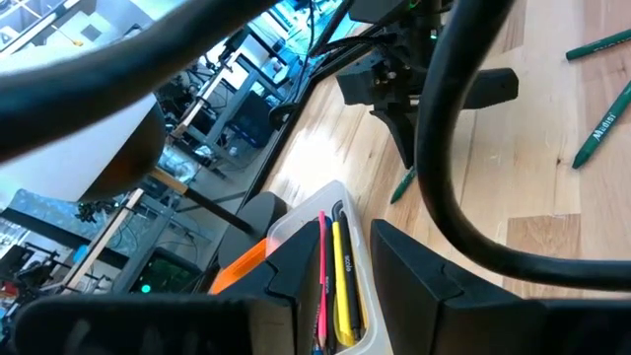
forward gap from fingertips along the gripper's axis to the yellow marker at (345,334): 125 mm
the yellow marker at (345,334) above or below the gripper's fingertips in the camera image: below
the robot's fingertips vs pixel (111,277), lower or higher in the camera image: higher
